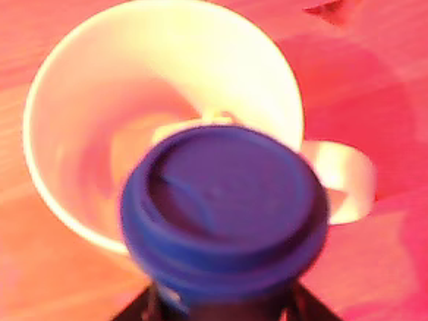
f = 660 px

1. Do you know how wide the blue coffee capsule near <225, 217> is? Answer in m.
0.028 m.
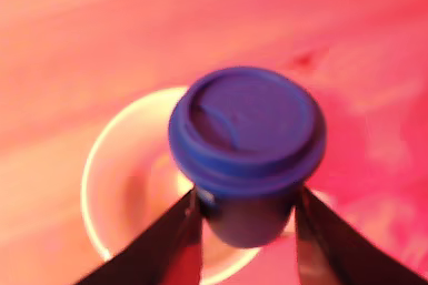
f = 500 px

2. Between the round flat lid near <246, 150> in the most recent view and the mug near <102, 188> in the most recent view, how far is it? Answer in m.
0.139 m.
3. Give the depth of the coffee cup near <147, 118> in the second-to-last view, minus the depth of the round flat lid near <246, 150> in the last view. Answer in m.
0.167 m.
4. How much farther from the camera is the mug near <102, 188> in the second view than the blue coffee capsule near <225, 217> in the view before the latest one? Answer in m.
0.122 m.
